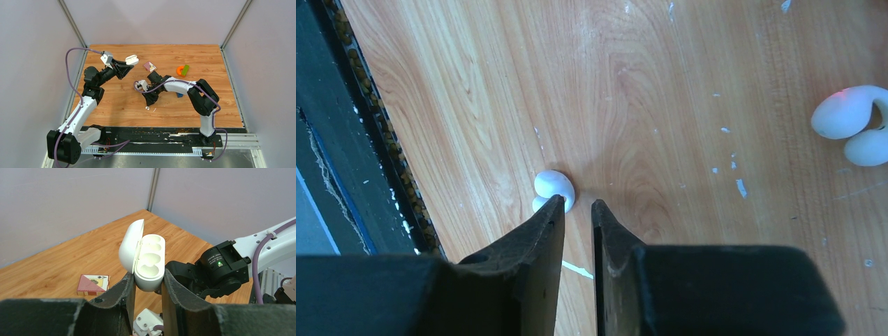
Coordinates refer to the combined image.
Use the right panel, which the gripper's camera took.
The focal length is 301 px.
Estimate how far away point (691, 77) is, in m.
0.124
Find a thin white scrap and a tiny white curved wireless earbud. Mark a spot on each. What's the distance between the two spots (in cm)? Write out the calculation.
Thin white scrap: pixel (577, 269), depth ≈ 18.1 cm
Tiny white curved wireless earbud: pixel (553, 187), depth ≈ 15.9 cm
Offset in the image plane ≈ 5.2 cm
Depth offset = 18.1 − 15.9 = 2.2 cm
Distance = √(offset in the image plane² + depth offset²) = √(5.2² + 2.2²) = 5.6 cm
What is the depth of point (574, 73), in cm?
14.5
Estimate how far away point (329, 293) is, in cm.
3.1
